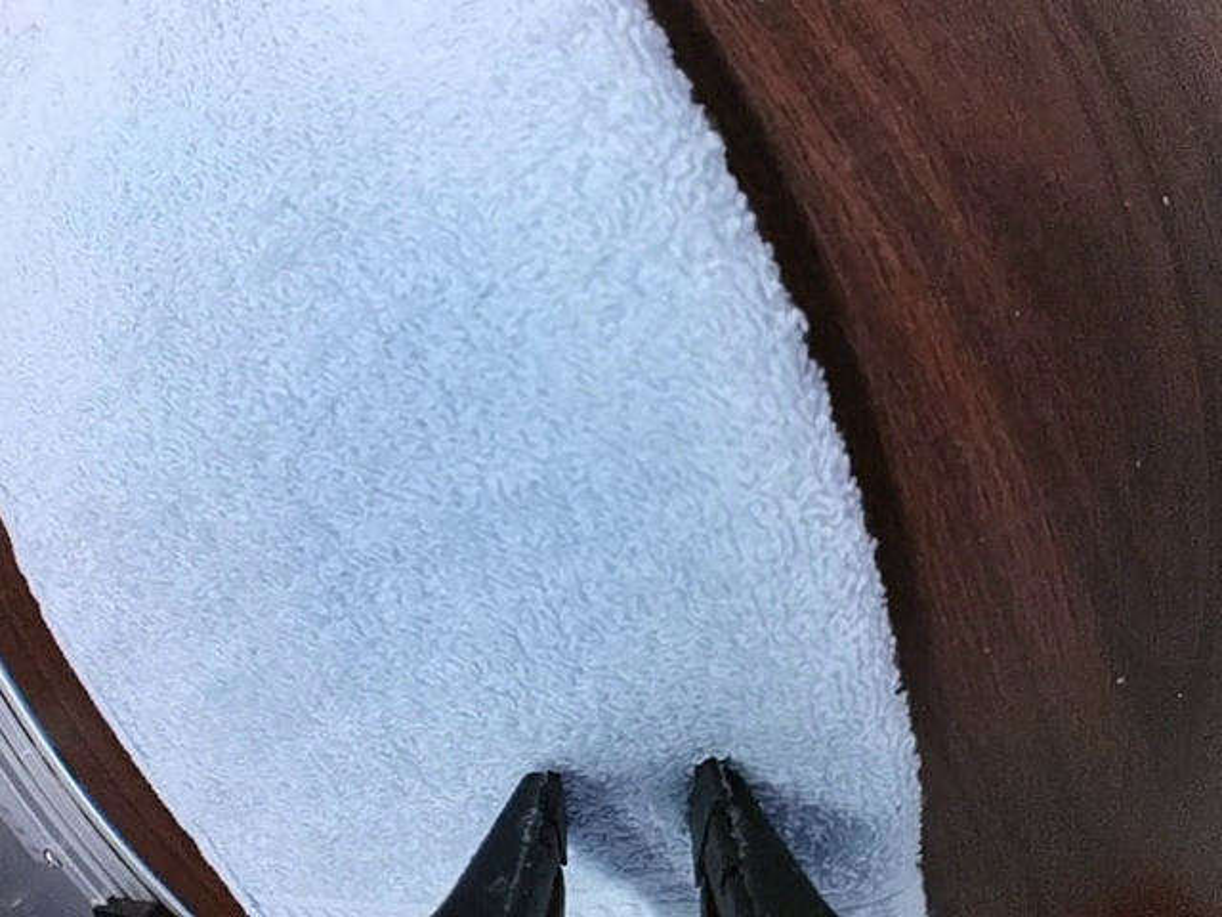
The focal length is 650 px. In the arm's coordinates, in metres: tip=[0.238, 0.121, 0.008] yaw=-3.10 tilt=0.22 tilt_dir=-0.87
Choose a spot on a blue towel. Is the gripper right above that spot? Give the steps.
Blue towel: at (426, 478)
Going straight down, the gripper lands at: (631, 801)
Gap right in the image ≈ -0.025 m
Gap up in the image ≈ 0.053 m
Image right, in the arm's axes = (cos(yaw), sin(yaw)) = (cos(-3.10), sin(-3.10)) = (-0.999, -0.042)
Image up, in the arm's axes = (-sin(yaw), cos(yaw)) = (0.042, -0.999)
Move = gap right * image right + gap up * image up = -0.025 * (-0.999, -0.042) + 0.053 * (0.042, -0.999) = (0.027, -0.052) m
New position = tip + move = (0.238, 0.121) + (0.027, -0.052) = (0.265, 0.069) m
Length of the move = sqrt(0.027^2 + (-0.052)^2) = 0.059 m
Lined up (within 0.02 m)? 0.059 >= 0.02, so no
